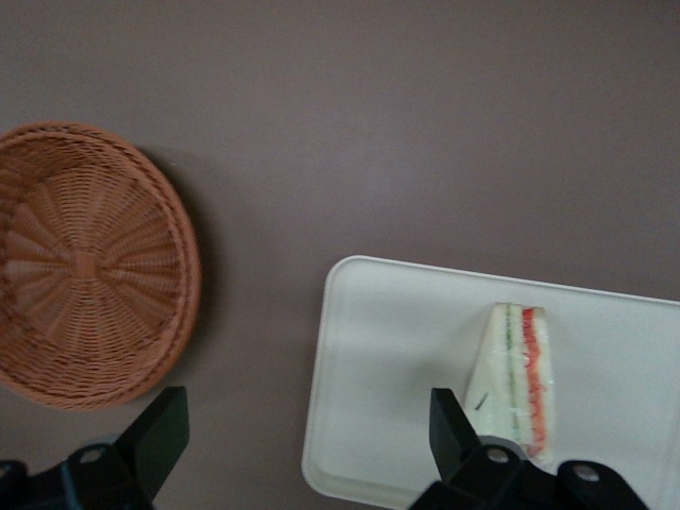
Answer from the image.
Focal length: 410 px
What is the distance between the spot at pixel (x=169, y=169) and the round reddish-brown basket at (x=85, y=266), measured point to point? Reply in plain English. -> The spot at pixel (x=169, y=169) and the round reddish-brown basket at (x=85, y=266) are 14.4 cm apart.
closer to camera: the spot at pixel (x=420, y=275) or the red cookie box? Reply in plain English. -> I'd need a view that shows the red cookie box, and this one doesn't.
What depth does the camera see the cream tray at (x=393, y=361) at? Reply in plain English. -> The cream tray at (x=393, y=361) sits 42.7 cm from the camera.
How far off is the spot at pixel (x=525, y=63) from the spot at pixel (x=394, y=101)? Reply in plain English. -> Measured in 3D, the distance from the spot at pixel (x=394, y=101) to the spot at pixel (x=525, y=63) is 12.6 cm.
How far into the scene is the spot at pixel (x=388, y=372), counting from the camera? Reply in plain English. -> Measured from the camera, the spot at pixel (x=388, y=372) is 42.9 cm away.
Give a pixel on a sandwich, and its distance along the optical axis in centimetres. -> (x=515, y=367), 35.5 cm
